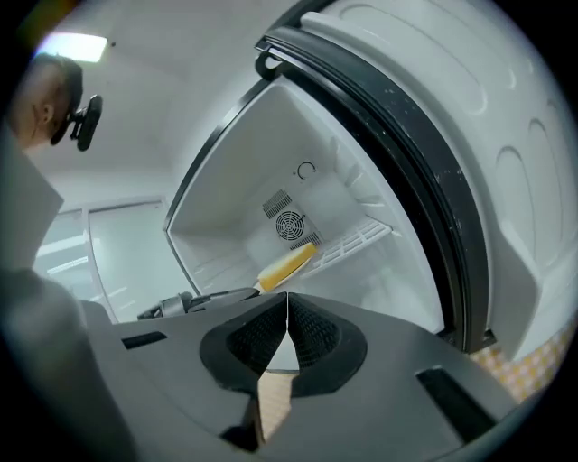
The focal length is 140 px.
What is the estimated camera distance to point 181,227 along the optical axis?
0.27 metres

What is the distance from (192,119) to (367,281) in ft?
6.94

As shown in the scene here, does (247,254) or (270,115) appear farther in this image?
(247,254)

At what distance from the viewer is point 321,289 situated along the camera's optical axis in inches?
14.92

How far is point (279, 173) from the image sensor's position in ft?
1.15

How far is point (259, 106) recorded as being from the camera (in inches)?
5.65

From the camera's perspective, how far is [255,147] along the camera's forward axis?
0.21 meters

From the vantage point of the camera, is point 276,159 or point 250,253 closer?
point 276,159

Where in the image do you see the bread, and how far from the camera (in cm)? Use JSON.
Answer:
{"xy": [286, 263], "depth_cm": 22.2}

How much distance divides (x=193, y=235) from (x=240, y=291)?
0.22m

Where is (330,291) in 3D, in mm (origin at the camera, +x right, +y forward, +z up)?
(120, 370, -185)

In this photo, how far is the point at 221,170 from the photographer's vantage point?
0.715 ft

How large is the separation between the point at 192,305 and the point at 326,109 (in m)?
0.29

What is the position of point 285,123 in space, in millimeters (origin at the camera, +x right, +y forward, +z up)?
(-5, 190, 171)

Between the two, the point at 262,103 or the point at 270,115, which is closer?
the point at 262,103

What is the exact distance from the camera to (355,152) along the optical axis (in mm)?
114

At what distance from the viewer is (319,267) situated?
189mm

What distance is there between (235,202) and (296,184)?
172 millimetres
